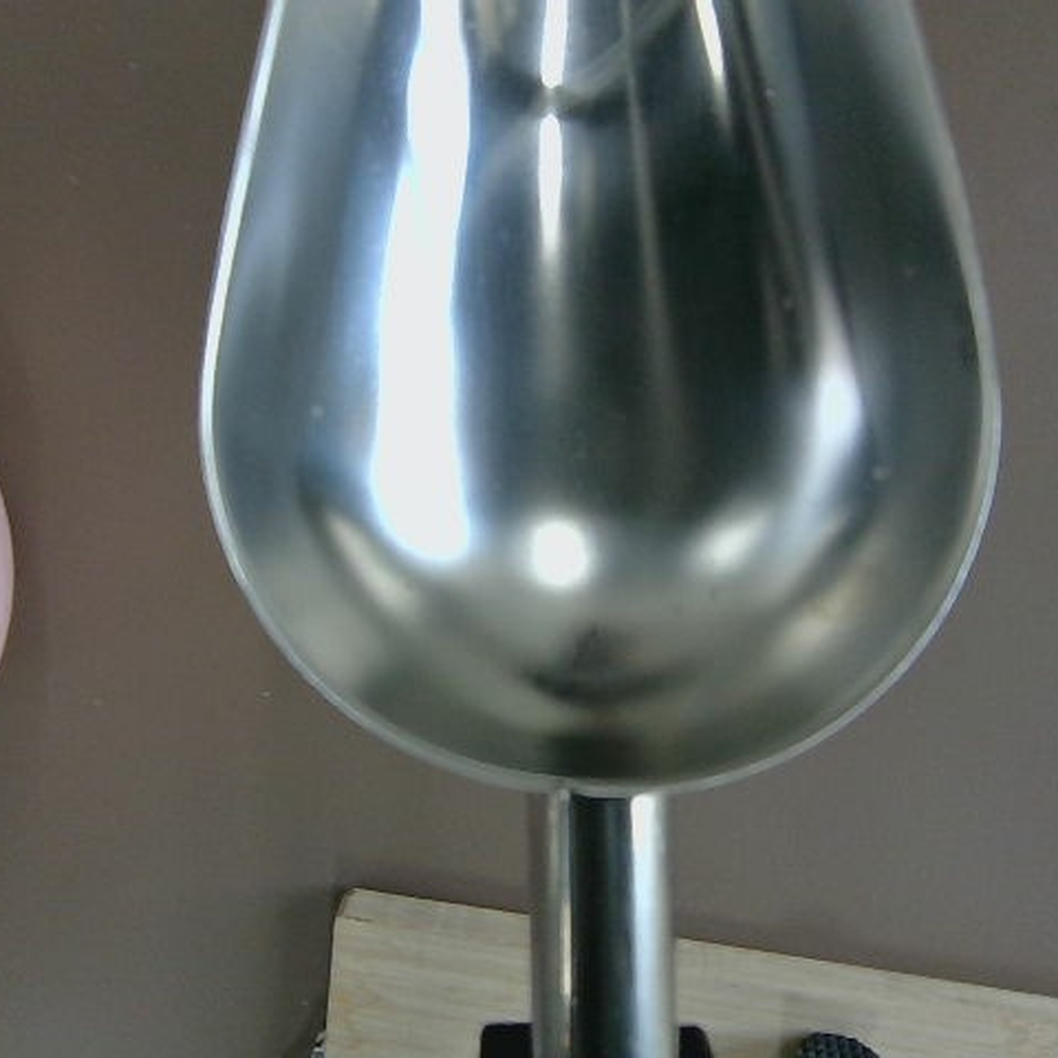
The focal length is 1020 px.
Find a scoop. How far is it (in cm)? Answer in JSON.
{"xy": [602, 391], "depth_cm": 14.7}
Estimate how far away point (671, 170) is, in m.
0.151
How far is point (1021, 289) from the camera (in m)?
0.299
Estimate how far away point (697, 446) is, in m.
0.146
